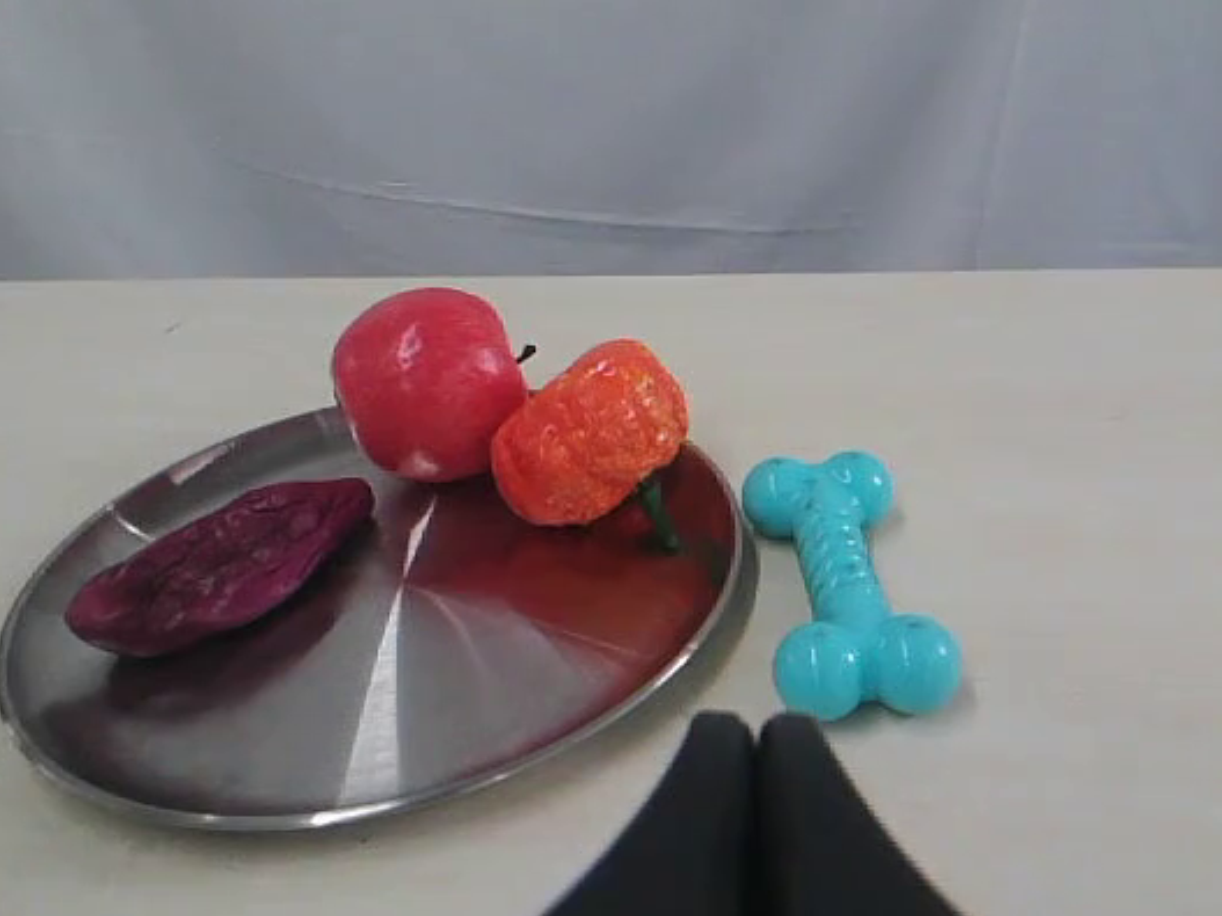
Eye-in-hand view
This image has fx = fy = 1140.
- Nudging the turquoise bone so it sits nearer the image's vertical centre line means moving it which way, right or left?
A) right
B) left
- B
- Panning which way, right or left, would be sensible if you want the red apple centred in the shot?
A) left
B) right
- A
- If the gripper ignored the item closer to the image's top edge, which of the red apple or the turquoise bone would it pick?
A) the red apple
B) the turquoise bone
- B
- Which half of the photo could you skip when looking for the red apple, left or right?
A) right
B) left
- A
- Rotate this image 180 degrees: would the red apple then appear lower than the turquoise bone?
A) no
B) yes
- B
